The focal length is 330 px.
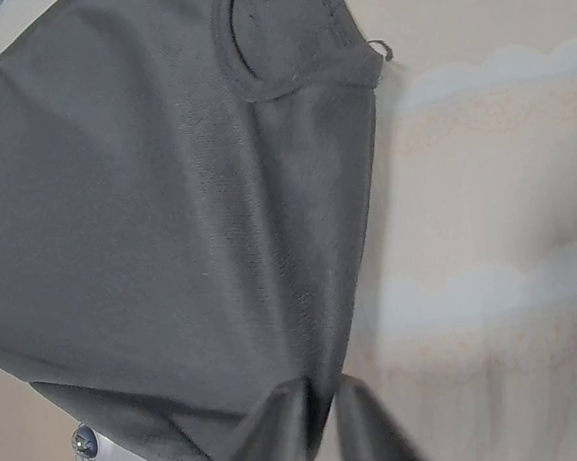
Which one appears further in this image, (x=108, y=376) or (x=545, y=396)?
(x=108, y=376)

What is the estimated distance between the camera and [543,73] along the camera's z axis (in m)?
0.090

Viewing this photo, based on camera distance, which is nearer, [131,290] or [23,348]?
[131,290]

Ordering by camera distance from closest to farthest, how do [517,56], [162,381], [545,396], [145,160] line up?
[545,396]
[517,56]
[162,381]
[145,160]

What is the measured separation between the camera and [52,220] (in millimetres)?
175

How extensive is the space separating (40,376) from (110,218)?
0.340 ft

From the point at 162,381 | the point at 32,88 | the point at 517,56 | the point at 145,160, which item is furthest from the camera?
the point at 32,88

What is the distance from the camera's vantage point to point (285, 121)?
0.405ft

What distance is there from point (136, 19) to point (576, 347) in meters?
0.274

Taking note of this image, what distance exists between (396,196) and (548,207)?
0.049 meters

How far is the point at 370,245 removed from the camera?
104 mm

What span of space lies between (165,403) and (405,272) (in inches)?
4.38

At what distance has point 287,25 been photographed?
13.8 cm

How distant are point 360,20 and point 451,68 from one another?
4.8 cm

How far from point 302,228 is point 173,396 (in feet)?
0.290

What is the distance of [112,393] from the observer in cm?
14.1

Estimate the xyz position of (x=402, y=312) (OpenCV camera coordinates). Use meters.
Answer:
(0.034, 0.025, 0.097)

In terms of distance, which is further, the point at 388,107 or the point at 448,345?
the point at 388,107

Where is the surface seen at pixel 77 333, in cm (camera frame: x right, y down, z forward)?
(-10.6, 5.2, 15.0)

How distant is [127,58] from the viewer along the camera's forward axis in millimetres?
177

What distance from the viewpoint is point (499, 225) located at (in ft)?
0.295

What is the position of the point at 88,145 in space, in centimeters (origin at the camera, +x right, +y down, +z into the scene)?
(-11.7, -4.7, 17.4)

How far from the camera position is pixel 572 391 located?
0.071 m
